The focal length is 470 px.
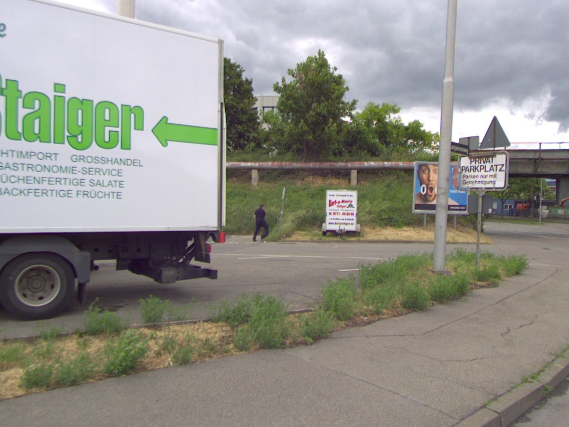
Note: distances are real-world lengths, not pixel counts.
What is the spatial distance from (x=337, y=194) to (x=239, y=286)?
15.7 metres

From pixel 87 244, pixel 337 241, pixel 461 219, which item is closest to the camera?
pixel 87 244

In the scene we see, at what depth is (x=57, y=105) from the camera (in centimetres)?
549

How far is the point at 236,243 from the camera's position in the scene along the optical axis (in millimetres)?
19633

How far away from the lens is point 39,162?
5.39 metres

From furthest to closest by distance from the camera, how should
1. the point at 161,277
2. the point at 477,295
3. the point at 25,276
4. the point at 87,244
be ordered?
the point at 477,295 → the point at 161,277 → the point at 87,244 → the point at 25,276

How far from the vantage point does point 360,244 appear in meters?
19.1

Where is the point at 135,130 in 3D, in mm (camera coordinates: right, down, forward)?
(-1885, -1011, 5957)

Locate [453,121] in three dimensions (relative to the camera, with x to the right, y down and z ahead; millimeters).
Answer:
(3328, -1729, 9202)

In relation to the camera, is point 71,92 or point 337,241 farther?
point 337,241

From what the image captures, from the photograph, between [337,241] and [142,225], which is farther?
[337,241]

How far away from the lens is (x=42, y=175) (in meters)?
5.41

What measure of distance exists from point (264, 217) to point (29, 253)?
1696 cm

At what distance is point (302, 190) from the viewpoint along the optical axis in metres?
31.1

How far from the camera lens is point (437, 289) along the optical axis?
742 cm

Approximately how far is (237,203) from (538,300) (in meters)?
23.0

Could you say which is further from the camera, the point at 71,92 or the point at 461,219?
the point at 461,219

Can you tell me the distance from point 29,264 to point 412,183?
92.2 ft

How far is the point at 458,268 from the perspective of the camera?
32.3ft

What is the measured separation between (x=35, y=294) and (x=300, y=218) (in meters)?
21.8

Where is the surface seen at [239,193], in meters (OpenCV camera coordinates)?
(-2.96, -1.28, 31.26)

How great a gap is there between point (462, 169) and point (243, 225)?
16.8 meters

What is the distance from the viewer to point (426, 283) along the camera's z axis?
7.74 metres
